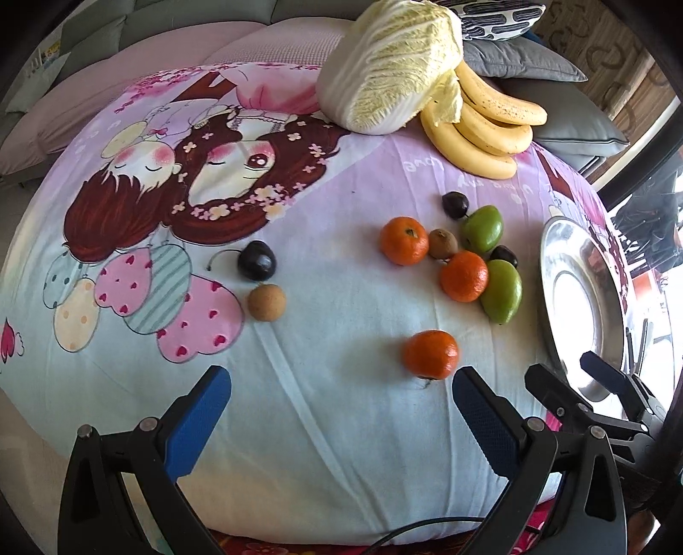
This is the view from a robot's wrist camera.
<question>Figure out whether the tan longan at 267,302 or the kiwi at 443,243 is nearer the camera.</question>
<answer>For the kiwi at 443,243 versus the tan longan at 267,302, closer to the camera is the tan longan.</answer>
